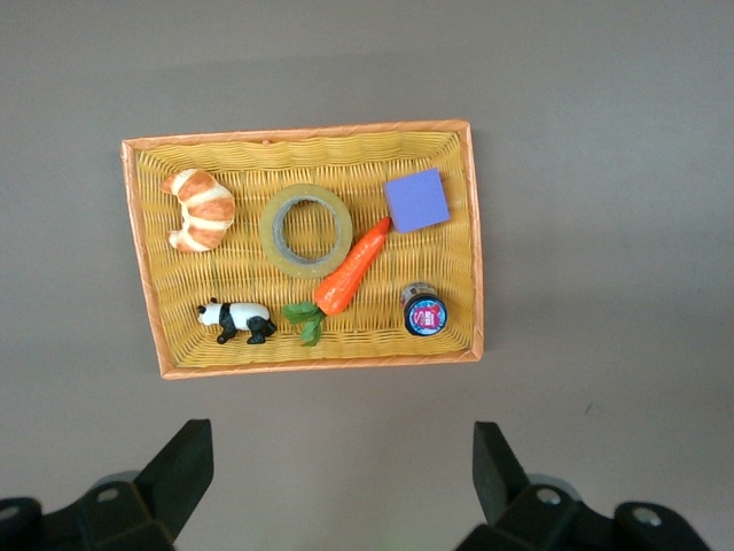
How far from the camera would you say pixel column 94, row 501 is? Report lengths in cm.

~10.3 centimeters

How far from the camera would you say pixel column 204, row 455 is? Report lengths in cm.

~14.6 centimeters

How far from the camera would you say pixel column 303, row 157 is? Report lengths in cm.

~53.9 centimeters

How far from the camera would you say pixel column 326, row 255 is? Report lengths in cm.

~57.5 centimeters

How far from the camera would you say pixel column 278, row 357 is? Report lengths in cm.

~55.6 centimeters

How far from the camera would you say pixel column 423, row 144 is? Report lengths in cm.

~52.5 centimeters

